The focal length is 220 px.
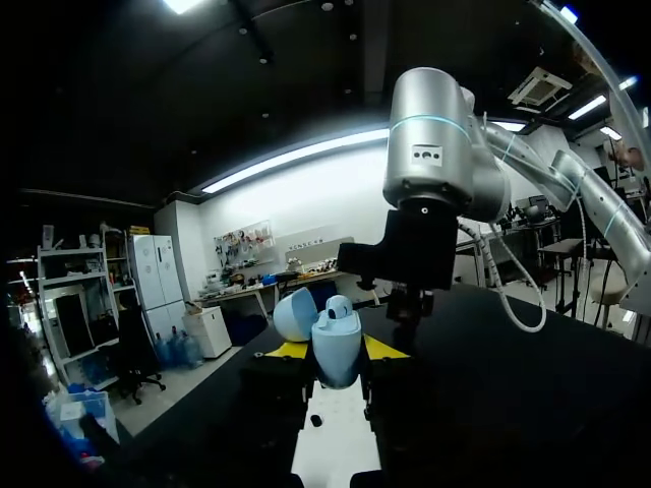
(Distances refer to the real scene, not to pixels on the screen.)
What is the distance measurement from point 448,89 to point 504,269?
375.8 centimetres

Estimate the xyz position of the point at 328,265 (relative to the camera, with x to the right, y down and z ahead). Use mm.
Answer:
(-167, 132, 2829)

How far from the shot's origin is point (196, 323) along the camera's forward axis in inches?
82.50

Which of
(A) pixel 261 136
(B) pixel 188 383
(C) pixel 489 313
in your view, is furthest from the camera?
(A) pixel 261 136

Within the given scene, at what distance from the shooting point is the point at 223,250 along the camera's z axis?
3.348 m

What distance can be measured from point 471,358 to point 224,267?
3799 millimetres

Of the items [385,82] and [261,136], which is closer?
[385,82]

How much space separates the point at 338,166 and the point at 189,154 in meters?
2.663

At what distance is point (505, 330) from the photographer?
26.8 centimetres

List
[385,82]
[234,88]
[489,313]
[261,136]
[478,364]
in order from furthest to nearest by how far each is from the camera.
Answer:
[261,136]
[385,82]
[234,88]
[489,313]
[478,364]

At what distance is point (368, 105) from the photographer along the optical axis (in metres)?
2.630

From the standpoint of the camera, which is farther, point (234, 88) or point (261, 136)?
point (261, 136)

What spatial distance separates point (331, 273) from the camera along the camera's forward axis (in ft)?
8.514

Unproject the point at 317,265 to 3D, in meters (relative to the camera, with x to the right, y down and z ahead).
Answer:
(-0.326, 0.142, 3.048)

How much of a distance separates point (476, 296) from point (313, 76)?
10.159 ft

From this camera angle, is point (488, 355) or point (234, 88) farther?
point (234, 88)

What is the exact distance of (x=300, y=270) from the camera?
305.7 cm

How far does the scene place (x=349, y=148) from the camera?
312.9 cm

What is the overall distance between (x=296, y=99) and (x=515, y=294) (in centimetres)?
387.6

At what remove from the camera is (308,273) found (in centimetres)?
274.5

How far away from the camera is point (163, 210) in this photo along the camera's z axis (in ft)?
9.408

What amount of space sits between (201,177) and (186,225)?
87.8cm

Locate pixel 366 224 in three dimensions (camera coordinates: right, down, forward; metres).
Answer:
(0.374, -0.458, 3.068)
